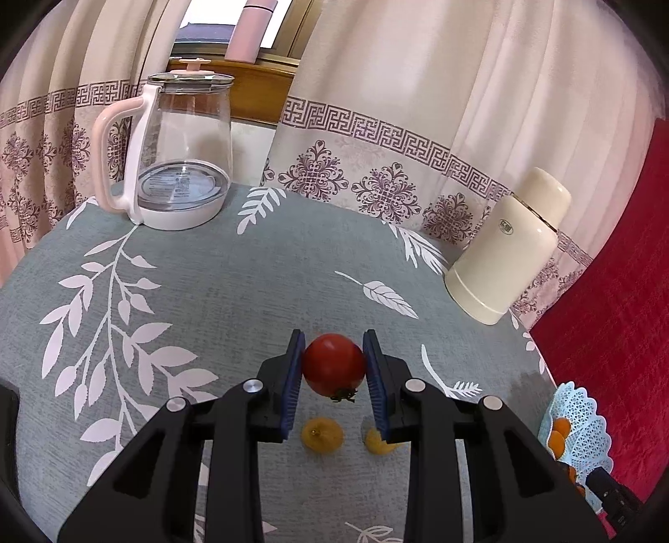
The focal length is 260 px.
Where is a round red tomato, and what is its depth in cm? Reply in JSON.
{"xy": [333, 362], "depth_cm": 10.4}
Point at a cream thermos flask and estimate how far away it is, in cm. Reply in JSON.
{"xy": [514, 244], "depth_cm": 28.6}
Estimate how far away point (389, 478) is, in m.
0.145
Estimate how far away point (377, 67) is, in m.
0.337
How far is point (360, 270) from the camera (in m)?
0.332
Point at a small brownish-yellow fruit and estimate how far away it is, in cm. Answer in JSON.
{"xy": [321, 434], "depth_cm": 14.7}
